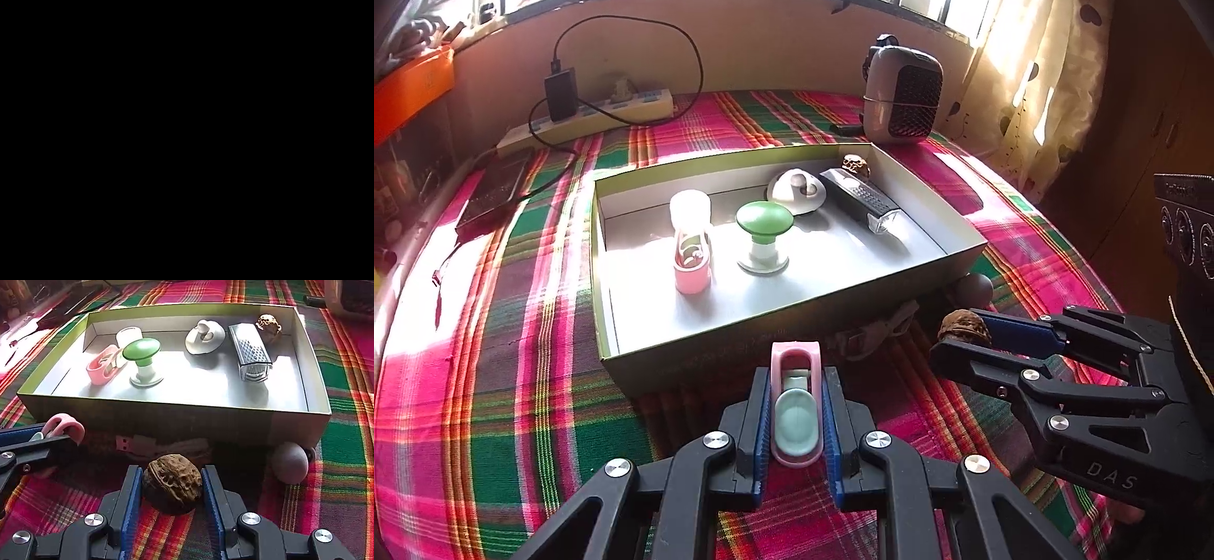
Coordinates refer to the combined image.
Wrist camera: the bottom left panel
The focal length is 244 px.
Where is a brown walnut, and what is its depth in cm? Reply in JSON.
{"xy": [173, 490], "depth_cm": 10.5}
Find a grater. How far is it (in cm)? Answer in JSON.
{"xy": [250, 353], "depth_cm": 18.6}
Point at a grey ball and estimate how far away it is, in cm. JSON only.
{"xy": [290, 464], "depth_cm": 12.2}
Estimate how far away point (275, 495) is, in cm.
13.2
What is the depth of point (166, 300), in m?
0.341
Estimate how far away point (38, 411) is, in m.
0.195
